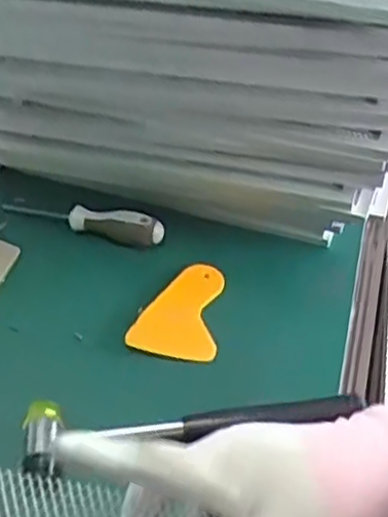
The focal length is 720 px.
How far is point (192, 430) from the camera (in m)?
0.504
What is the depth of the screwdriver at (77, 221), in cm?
65.9
